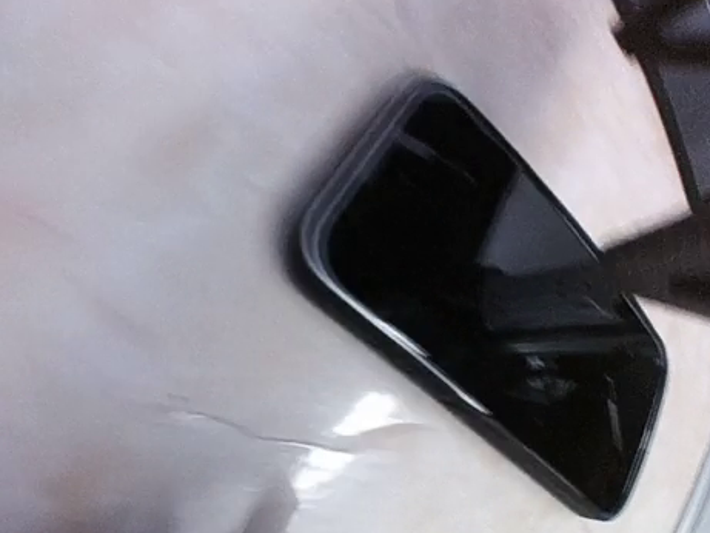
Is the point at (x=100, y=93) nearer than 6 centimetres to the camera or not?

no

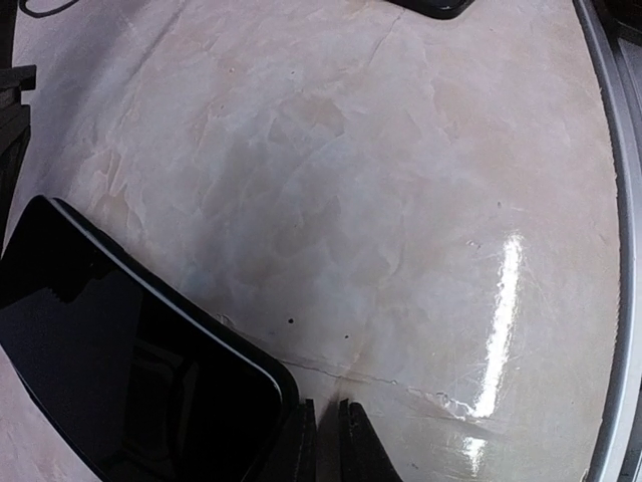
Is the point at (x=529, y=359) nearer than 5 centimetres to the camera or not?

no

